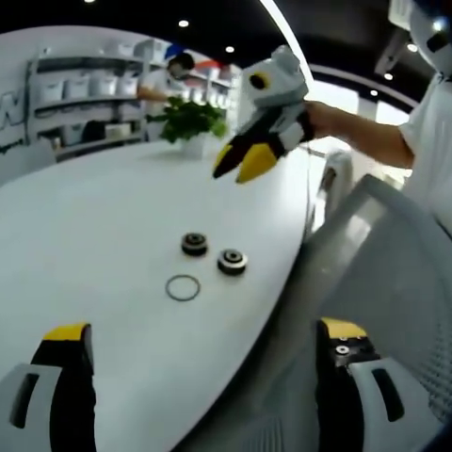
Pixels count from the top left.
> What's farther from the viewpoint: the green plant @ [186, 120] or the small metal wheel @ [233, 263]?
the green plant
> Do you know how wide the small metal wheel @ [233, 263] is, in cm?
I'd put it at 4.2 cm.
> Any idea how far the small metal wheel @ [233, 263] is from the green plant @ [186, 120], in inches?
Straight line: 29.9 in.
